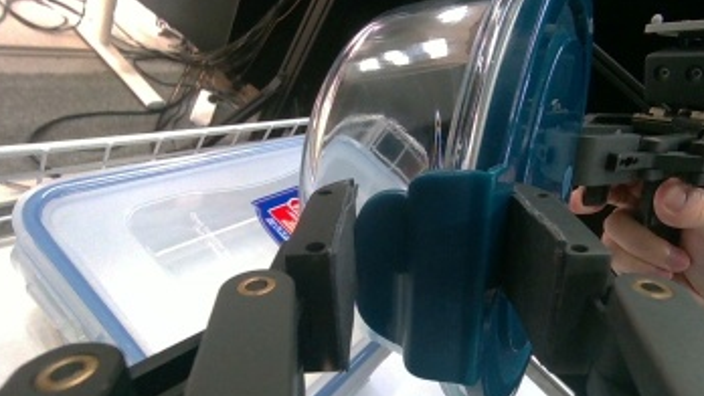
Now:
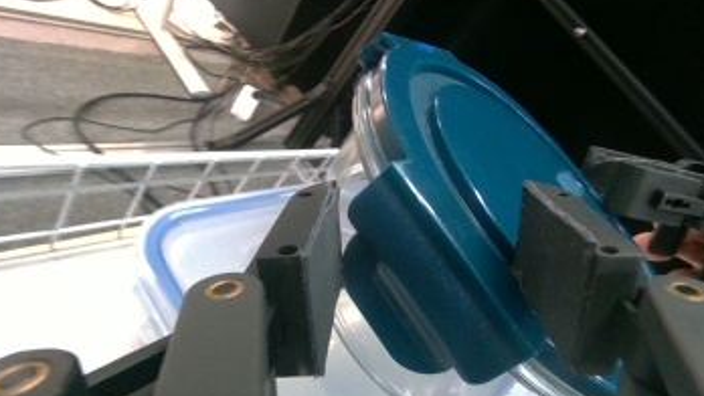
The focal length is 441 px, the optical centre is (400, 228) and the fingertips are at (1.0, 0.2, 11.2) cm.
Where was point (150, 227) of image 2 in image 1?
[27, 200]
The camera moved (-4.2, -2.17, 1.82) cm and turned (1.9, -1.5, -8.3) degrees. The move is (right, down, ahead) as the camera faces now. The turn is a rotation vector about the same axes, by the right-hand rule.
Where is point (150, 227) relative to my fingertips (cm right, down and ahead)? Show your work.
In image 1: (27, 200)
Lens distortion: small
With the camera's turn undone = (27, 200) rotated by (-1.9, 1.5, 8.3) degrees = (54, 164)
Parallax in x = 54 - 150 = -96 px
Pixels from centre = 54 - 400 = -346 px
Depth = (focal length * move right - pixels from centre * move ahead) / parallax = (441 * (-4.2) - (-346) * 1.82) / (-96) = (-1852.2 - (-629.72)) / (-96) = -1222.48 / (-96) = 12.7 cm
Right of the camera = (x - centre x) * depth / focal length = (150 - 400) * 12.7 / 441 = -7.2 cm
Down from the camera = (y - centre y) * depth / focal length = (227 - 228) * 12.7 / 441 = 0.0 cm
Offset = (right, down, depth) - fingertips = (-7.2, 0.0, 12.7) - (1.0, 0.2, 11.2) = (-8.2, -0.2, 1.5) cm
Between the fingers? no
